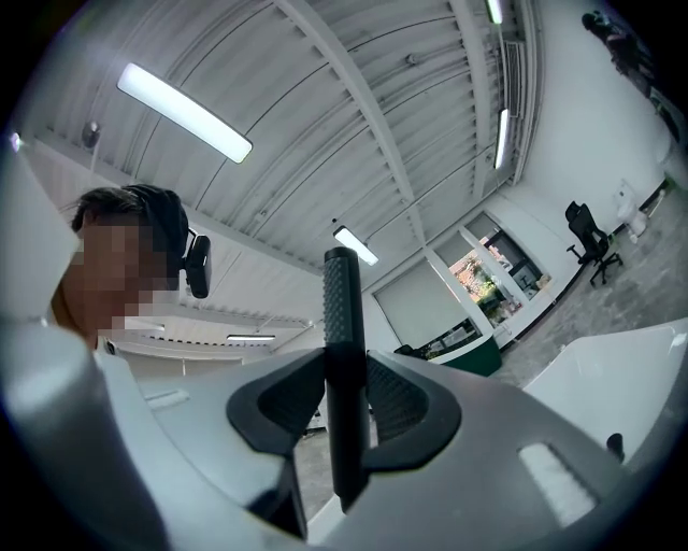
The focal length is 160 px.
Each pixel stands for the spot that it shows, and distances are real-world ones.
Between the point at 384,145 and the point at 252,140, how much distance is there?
4.125 ft

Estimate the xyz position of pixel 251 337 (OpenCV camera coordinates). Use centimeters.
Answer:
(-210.6, 140.2, 303.8)

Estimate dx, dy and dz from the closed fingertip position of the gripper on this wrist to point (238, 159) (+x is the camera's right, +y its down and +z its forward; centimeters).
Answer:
(-77.5, -84.9, 76.6)

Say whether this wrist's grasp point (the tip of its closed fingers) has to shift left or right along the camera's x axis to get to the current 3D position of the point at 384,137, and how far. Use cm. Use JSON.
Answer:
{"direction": "right", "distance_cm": 34.8}

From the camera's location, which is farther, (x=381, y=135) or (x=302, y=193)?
(x=302, y=193)

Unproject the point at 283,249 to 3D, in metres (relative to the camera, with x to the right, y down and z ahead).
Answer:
(-0.892, -0.316, 2.100)

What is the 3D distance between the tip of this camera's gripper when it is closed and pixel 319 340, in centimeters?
444.5

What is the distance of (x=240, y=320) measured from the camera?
2850mm

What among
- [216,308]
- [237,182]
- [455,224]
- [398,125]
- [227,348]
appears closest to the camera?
[237,182]

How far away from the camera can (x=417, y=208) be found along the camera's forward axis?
2.34 m

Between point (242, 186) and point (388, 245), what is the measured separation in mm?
2582

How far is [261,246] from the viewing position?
71.53 inches

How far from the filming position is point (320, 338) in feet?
13.47

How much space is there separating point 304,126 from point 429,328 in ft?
12.37

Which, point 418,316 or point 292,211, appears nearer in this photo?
point 292,211

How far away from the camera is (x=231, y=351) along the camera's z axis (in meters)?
3.74

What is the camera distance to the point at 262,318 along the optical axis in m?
3.29

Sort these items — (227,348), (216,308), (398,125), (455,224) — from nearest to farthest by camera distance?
1. (398,125)
2. (216,308)
3. (455,224)
4. (227,348)

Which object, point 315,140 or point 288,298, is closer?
point 315,140

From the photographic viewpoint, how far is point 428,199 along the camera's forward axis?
8.193ft

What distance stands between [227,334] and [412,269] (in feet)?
15.46

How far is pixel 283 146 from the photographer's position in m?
1.16

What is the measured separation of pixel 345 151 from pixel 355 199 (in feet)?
2.08

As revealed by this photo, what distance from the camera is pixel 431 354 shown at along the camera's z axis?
2.95 metres

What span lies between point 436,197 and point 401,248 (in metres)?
1.25

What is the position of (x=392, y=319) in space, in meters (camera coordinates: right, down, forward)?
(1.000, 1.059, 3.515)

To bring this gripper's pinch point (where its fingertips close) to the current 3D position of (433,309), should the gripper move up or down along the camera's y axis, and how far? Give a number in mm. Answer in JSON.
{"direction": "down", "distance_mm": 728}
